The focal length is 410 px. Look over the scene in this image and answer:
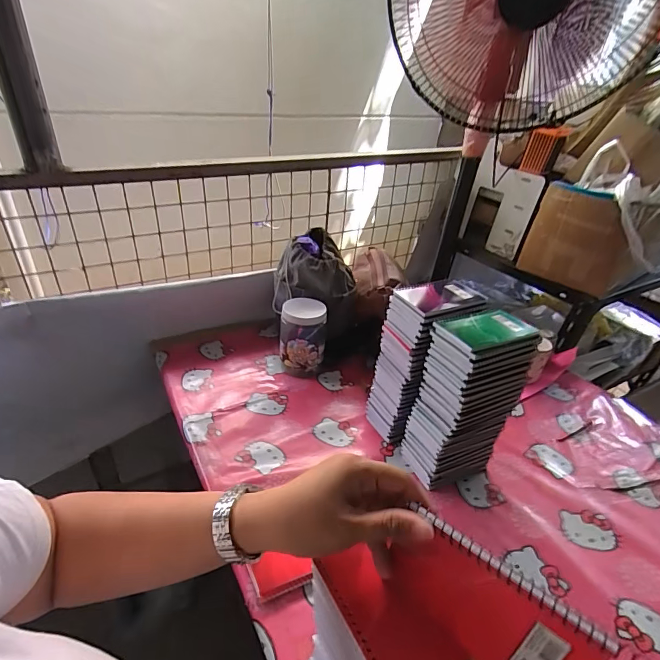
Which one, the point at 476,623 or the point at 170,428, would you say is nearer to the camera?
the point at 476,623

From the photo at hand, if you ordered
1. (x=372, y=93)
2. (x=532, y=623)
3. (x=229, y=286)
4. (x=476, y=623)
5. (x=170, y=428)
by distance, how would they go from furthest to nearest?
(x=372, y=93) > (x=170, y=428) > (x=229, y=286) > (x=476, y=623) > (x=532, y=623)

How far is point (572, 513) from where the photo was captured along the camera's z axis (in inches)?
26.83

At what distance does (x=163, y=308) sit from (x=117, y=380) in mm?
211

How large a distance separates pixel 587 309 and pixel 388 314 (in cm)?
61.6

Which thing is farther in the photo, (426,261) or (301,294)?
(426,261)

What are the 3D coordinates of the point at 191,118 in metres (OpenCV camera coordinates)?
(-0.641, -0.953, 1.951)

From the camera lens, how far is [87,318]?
2.911 ft

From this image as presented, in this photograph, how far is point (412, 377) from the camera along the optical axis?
69.1 centimetres

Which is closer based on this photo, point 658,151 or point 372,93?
point 658,151

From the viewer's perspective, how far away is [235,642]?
3.270ft

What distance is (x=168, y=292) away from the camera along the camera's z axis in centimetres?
96.3

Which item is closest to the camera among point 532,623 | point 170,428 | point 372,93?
point 532,623

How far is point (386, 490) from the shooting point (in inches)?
11.31

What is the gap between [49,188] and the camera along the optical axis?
29.54 inches

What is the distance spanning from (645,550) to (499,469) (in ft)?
0.74

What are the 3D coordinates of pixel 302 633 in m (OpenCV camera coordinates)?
(-0.036, 0.385, 0.483)

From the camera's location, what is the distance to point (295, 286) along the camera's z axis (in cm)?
96.0

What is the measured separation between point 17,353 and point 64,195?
0.35 meters

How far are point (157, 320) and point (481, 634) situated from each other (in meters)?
0.91

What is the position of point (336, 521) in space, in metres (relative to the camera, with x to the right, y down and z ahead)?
(0.004, 0.129, 0.265)

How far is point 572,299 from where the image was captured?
1.04 meters

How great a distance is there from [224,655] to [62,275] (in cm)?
100.9
